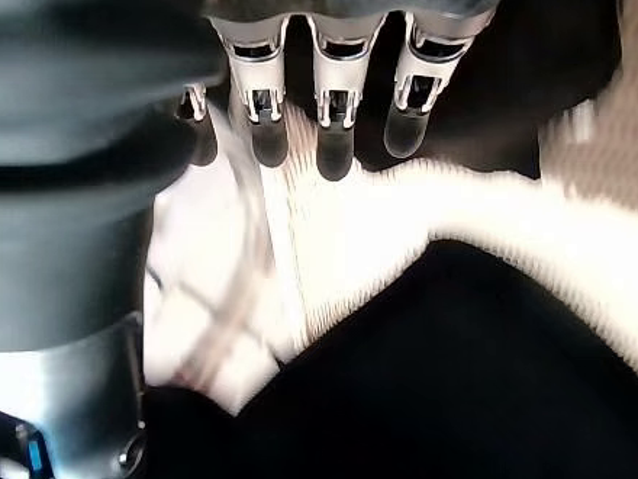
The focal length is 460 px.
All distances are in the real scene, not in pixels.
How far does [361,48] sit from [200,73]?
7.9 cm

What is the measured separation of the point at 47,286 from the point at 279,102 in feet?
0.31

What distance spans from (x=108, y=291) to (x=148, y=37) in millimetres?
41

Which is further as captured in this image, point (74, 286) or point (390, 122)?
point (390, 122)

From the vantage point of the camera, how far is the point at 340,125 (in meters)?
0.16

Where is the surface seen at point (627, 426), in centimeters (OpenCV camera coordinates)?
(13.2, 8.1, 20.5)

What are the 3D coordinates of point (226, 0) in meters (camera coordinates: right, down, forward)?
(-0.013, -0.034, 0.068)

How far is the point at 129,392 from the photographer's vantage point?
0.09 meters

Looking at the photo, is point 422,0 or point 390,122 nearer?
point 422,0

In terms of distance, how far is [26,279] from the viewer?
65 mm

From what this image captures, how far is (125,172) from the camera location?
0.206 feet

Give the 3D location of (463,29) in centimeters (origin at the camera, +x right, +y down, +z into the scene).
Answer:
(3.2, -4.7, 11.1)

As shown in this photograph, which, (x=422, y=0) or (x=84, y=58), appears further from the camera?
(x=422, y=0)

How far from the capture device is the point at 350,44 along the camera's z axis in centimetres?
12.7

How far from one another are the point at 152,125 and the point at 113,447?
7.4cm

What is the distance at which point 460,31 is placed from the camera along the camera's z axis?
0.367ft

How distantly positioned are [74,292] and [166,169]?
0.03 m

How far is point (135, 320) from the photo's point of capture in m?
0.09

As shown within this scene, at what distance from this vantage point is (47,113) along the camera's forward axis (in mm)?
53

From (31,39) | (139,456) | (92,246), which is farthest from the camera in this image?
(139,456)

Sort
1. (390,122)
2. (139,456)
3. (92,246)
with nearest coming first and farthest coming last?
(92,246) < (139,456) < (390,122)

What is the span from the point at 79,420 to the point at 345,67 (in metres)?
0.11

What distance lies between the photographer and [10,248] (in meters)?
0.06
